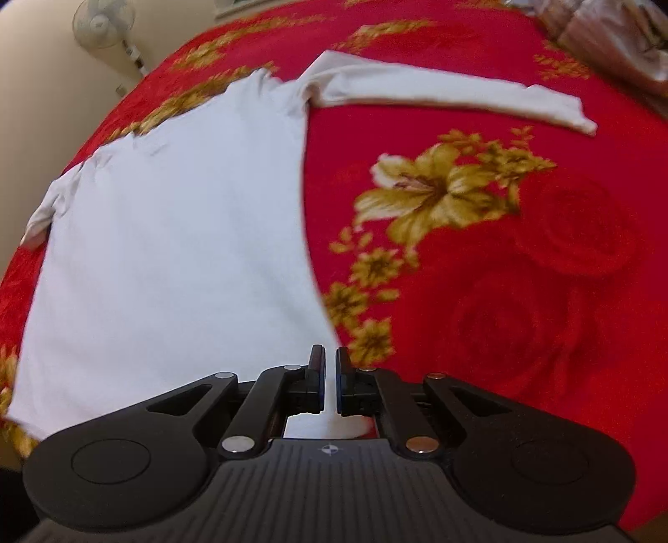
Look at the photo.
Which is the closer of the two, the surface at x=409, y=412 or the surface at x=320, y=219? surface at x=409, y=412
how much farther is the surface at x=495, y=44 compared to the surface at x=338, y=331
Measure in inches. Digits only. 9.2
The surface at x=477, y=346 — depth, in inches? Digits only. 7.4
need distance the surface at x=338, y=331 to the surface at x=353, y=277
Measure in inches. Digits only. 1.7
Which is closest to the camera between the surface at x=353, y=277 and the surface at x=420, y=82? surface at x=353, y=277
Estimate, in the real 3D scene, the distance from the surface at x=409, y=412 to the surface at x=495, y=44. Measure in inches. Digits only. 28.5
